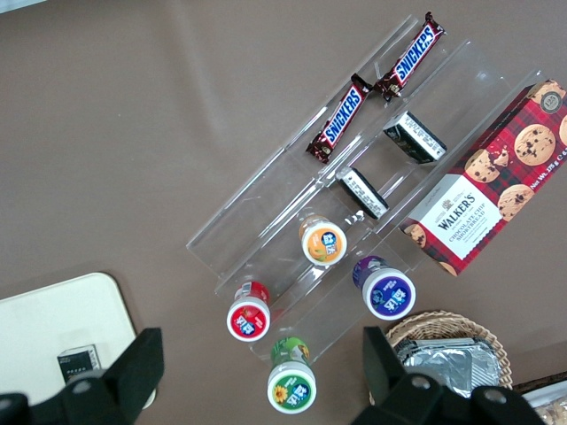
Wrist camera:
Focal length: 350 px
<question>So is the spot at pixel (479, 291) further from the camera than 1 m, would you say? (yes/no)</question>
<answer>no</answer>
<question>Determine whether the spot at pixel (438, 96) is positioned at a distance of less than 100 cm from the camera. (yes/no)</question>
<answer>yes</answer>
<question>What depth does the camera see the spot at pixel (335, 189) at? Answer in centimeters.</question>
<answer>56.2 cm</answer>
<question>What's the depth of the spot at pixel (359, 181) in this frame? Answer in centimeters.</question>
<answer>44.1 cm</answer>
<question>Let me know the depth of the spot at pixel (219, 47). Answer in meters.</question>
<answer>0.552 m</answer>
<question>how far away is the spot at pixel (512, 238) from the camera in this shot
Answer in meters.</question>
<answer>0.591 m</answer>
